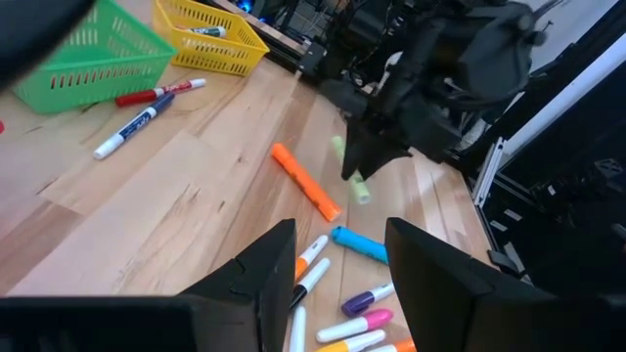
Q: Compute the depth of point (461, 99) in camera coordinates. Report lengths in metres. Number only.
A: 0.290
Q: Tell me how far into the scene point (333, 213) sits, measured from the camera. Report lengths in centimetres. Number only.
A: 36.8
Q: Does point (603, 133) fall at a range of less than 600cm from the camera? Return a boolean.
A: True
